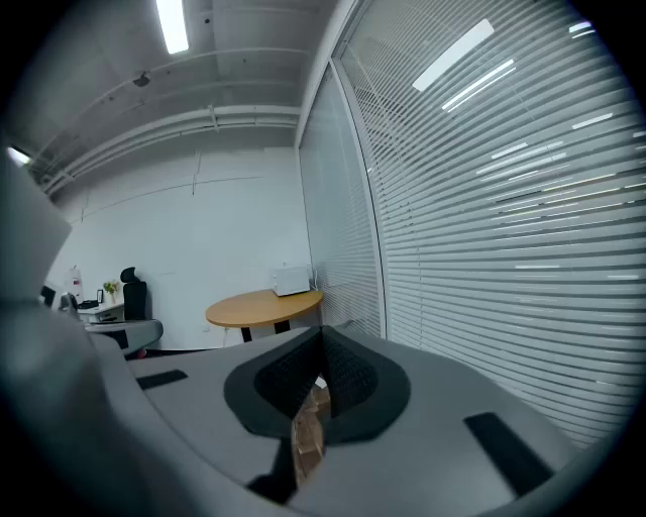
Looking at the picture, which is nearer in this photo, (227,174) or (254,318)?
(254,318)

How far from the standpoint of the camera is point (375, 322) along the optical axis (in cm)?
64.6

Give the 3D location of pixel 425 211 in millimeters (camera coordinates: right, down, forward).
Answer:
(277, -127, 378)

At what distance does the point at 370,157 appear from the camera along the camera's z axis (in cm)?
53.2

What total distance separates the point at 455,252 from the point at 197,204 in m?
2.17

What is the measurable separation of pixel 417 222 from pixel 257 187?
5.762ft

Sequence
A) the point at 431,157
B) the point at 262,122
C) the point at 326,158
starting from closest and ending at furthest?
the point at 431,157 → the point at 326,158 → the point at 262,122

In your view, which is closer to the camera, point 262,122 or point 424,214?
point 424,214

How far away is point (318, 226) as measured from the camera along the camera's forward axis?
4.061 feet

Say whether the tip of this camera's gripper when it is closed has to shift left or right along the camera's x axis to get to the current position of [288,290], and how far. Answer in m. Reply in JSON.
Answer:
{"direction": "left", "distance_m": 0.317}

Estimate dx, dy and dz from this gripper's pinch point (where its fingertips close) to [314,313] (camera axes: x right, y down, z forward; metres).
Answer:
(-0.138, 0.600, 1.575)

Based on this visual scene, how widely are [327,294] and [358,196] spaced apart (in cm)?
83.1

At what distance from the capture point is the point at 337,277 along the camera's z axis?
99.4 cm

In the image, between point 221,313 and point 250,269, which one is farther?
point 250,269

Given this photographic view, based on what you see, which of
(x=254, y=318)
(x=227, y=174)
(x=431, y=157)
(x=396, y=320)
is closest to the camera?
(x=431, y=157)

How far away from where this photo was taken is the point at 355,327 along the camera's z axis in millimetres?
826

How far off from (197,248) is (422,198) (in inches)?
77.62

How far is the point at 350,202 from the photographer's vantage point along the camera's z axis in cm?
73.3

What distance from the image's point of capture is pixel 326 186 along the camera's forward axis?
976mm

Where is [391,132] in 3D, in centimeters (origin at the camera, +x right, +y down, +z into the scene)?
(21.9, -42.3, 41.5)

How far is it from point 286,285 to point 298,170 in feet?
4.32

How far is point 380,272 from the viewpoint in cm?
56.5

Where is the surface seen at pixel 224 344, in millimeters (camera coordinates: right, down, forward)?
(-1187, 1024, 1429)

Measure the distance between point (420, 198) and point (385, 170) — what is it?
18.4 cm

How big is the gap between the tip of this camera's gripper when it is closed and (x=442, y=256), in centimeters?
39.9

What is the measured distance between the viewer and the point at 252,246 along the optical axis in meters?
1.58

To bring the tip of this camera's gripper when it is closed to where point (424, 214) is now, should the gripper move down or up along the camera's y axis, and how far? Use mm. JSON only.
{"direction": "up", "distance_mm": 172}
